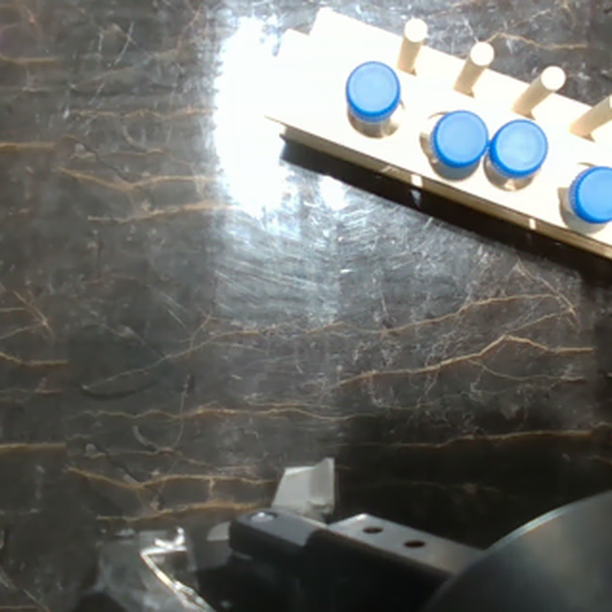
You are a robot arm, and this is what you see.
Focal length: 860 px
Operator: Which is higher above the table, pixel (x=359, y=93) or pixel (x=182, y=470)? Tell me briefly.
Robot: Pixel (x=359, y=93) is higher.
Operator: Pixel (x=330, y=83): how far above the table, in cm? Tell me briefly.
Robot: It's 8.4 centimetres up.
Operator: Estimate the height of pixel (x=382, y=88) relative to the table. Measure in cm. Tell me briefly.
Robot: It's 11.1 centimetres up.
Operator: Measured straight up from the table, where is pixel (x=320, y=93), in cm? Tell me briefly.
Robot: It's 8.4 centimetres up.
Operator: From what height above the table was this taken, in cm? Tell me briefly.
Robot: It's 42.4 centimetres up.
